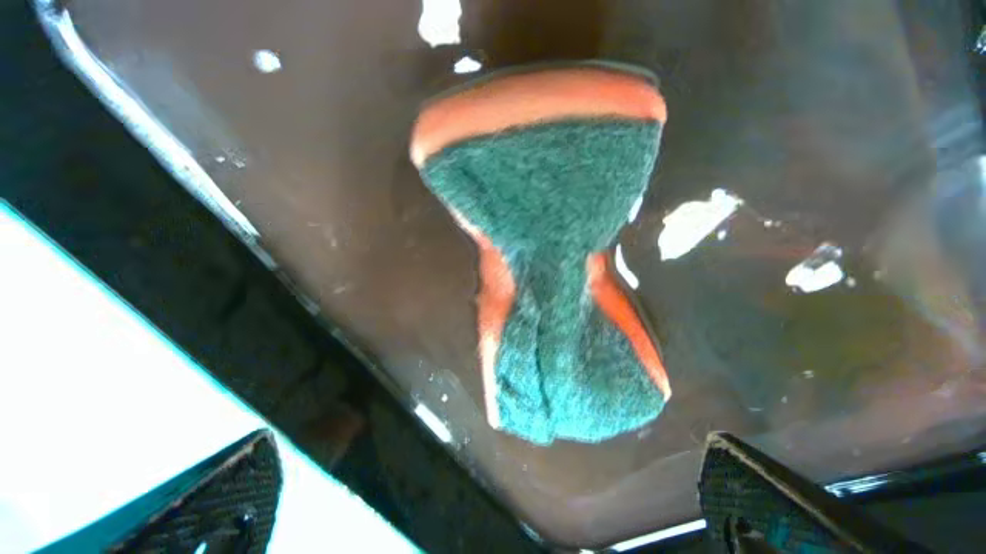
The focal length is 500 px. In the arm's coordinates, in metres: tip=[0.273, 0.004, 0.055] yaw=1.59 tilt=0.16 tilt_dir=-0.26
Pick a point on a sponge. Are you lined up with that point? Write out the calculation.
Sponge: pixel (535, 143)
Going straight down, the gripper lands at: (496, 323)
Offset right in the picture ≈ 0.007 m
Offset up in the picture ≈ 0.050 m
Picture right, in the arm's axes = (cos(yaw), sin(yaw)) = (cos(1.59), sin(1.59)) = (-0.019, 1.000)
Picture up, in the arm's axes = (-sin(yaw), cos(yaw)) = (-1.000, -0.019)
Move = offset right × picture right + offset up × picture up = 0.007 × (-0.019, 1.000) + 0.050 × (-1.000, -0.019) = (-0.050, 0.006) m
New position = tip + move = (0.273, 0.004) + (-0.050, 0.006) = (0.223, 0.010) m
Length of the move = √((-0.050)² + 0.006²) = 0.050 m
Lined up (within 0.02 m)? 0.050 ≥ 0.02, so no
